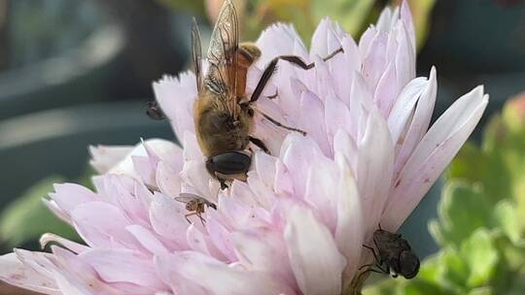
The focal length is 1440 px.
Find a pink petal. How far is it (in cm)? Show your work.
Position in the image: (434, 155)
Opposite edges: (384, 224), (482, 87)
Size in the image = √((482 − 384)² + (224 − 87)²) = 168 px
True size ≈ 1.8 cm
Depth = focal length × true size / size in the image = 1440 × 1.8 / 168 = 15.4 cm
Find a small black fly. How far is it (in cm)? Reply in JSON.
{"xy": [393, 255], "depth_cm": 14.8}
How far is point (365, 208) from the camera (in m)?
0.148
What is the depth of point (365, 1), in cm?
20.5
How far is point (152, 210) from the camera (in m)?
0.153
